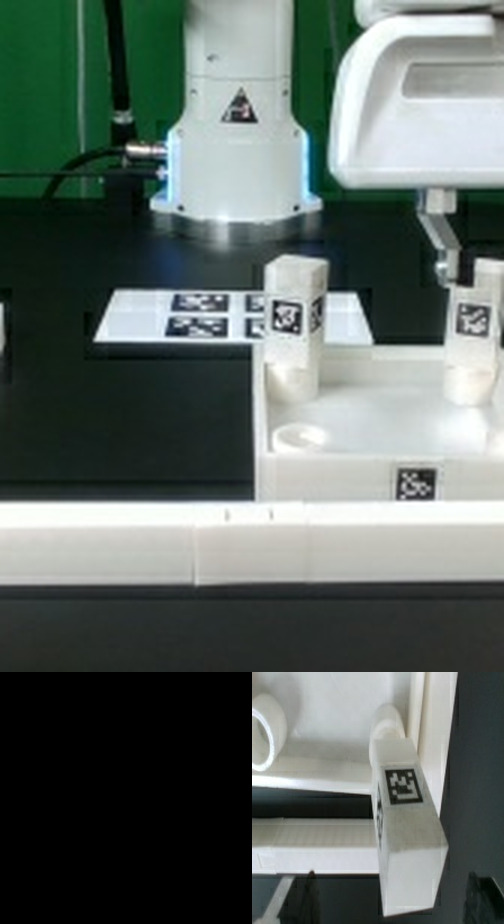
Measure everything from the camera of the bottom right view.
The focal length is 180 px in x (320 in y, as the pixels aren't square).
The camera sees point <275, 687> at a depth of 17 centimetres.
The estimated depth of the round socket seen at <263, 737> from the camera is 18 centimetres.
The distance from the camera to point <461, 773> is 20 centimetres.
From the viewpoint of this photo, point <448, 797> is 20 centimetres away.
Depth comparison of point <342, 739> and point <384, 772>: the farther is point <342, 739>.
